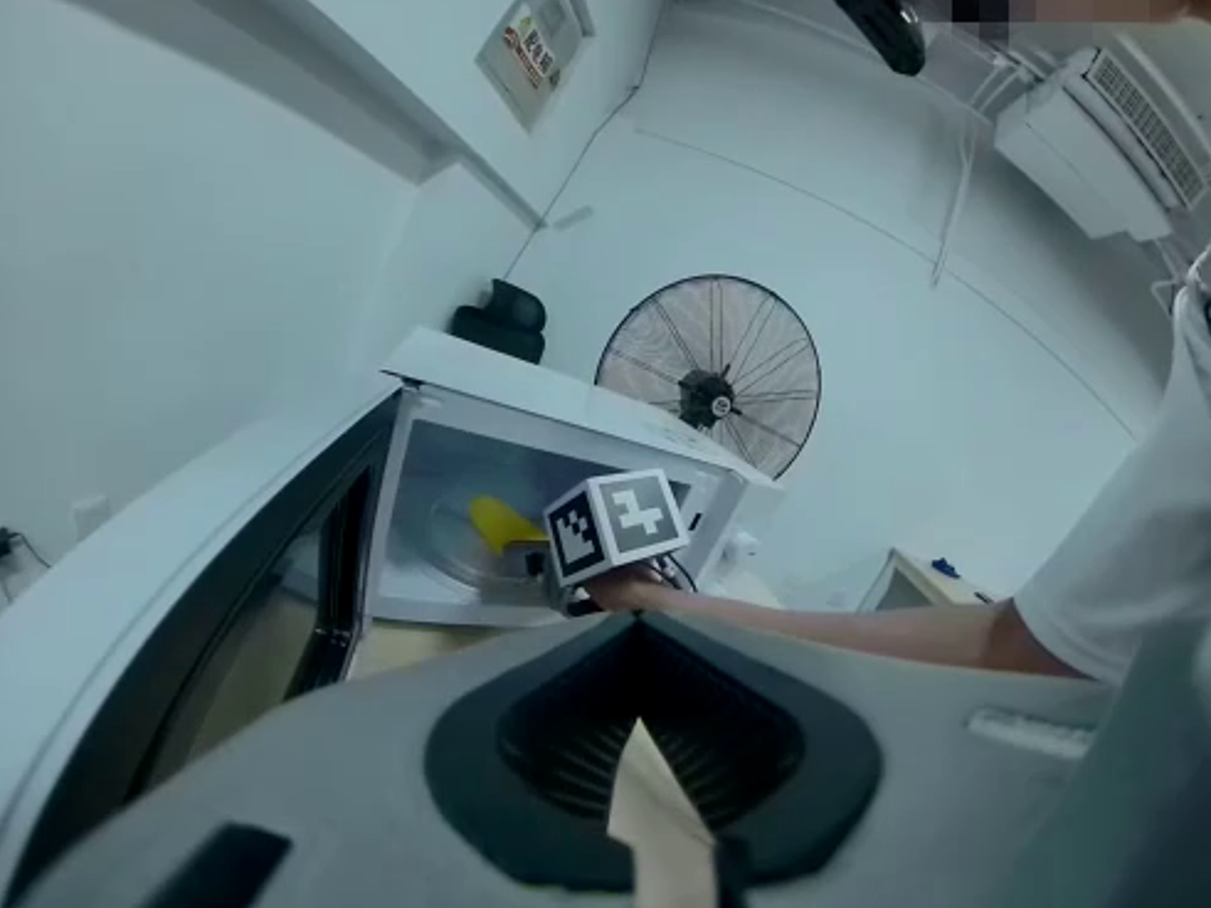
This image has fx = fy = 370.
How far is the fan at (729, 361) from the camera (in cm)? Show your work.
True span: about 66.7 cm
Endpoints: (631, 309), (816, 407)
Span in pixels = sqrt((816 - 631)^2 + (407 - 309)^2) = 209 px
Depth = focal length * true span / span in pixels = 370 * 66.7 / 209 = 118.1 cm
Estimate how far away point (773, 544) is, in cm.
172.1
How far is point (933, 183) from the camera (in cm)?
134.5
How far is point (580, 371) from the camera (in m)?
1.709
